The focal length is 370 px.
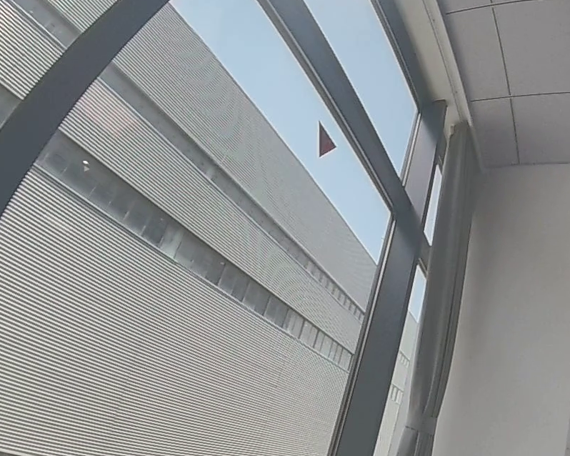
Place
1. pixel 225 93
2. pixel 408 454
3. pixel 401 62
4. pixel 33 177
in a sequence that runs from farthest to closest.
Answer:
1. pixel 401 62
2. pixel 408 454
3. pixel 225 93
4. pixel 33 177

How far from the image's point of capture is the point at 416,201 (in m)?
1.983

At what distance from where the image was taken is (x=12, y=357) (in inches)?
21.91

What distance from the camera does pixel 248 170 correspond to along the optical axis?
1.119 metres

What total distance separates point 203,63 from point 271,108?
28.5 centimetres

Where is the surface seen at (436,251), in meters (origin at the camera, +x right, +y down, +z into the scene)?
(0.845, 0.112, 1.990)

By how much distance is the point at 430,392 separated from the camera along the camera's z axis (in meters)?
1.627

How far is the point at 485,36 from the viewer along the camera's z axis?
185.2 centimetres

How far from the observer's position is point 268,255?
1.160 meters

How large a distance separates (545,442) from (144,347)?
6.191 feet

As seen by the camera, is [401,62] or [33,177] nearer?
[33,177]

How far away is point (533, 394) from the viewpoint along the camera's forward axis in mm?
1534

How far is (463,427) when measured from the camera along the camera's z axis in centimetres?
161.4

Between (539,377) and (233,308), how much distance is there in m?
1.672

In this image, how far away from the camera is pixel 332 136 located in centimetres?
150.0

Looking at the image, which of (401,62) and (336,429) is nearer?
(336,429)

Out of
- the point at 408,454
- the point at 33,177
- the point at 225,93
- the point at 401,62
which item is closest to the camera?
the point at 33,177

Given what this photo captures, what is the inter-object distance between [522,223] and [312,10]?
1.774 m

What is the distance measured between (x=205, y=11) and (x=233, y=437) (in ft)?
3.936

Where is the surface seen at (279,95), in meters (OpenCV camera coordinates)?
(-0.023, -0.445, 1.260)

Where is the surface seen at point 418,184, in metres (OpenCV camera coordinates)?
(0.740, -0.267, 2.037)

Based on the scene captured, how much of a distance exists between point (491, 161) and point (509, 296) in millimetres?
1098
